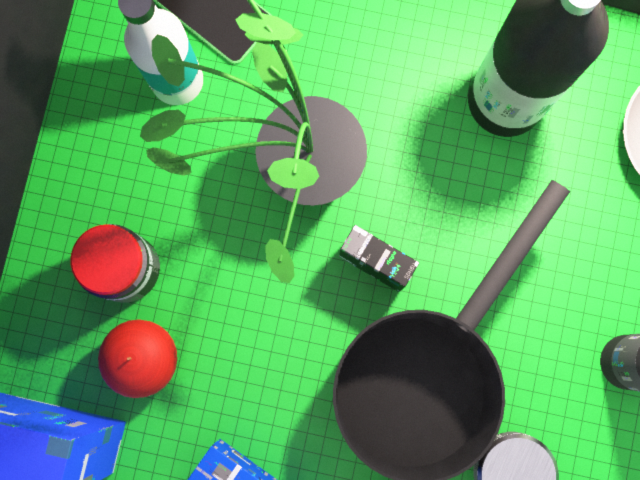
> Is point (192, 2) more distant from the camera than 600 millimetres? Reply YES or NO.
YES
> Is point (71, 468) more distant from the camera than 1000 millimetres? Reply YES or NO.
NO
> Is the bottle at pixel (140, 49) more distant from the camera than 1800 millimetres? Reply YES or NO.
NO
